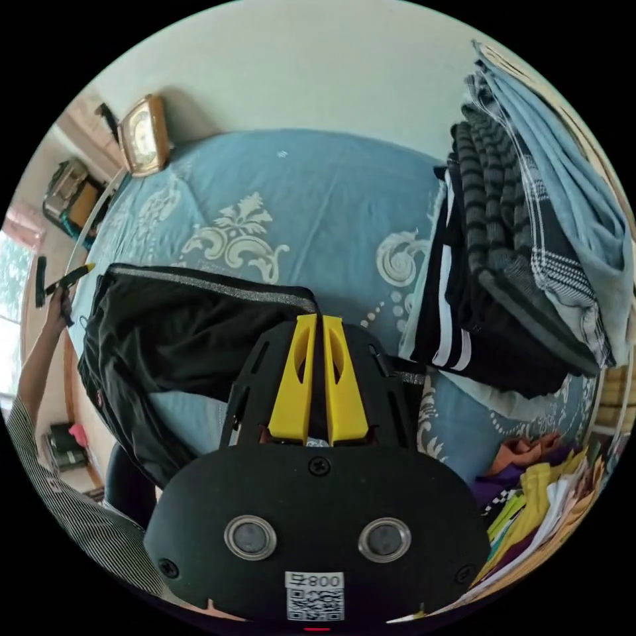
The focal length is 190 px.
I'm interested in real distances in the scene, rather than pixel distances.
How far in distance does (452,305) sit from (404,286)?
0.346 ft

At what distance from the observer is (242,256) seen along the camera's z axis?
315 millimetres

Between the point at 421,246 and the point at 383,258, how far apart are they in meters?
0.077

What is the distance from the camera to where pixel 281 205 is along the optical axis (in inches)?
12.64

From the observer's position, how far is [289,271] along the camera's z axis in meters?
0.301

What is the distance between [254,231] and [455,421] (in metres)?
0.494

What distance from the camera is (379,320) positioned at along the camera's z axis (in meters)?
0.275

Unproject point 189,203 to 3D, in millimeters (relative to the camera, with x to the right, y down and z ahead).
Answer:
(-344, -318, 359)

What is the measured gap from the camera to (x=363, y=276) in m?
0.287

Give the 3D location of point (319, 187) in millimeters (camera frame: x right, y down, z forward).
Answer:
(0, -275, 318)

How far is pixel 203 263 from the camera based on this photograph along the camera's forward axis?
0.325m

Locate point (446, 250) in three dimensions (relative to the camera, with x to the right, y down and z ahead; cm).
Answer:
(17.6, -10.2, 21.2)

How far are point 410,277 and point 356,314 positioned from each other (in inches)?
4.39

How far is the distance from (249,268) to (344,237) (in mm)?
176

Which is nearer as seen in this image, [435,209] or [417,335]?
[417,335]

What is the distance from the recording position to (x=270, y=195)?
32.8cm

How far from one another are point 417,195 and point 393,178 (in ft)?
0.210

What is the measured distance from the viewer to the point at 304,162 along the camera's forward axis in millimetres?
332

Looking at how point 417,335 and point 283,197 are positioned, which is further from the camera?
point 283,197

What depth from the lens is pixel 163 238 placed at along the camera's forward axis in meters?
0.355

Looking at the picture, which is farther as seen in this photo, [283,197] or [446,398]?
[283,197]
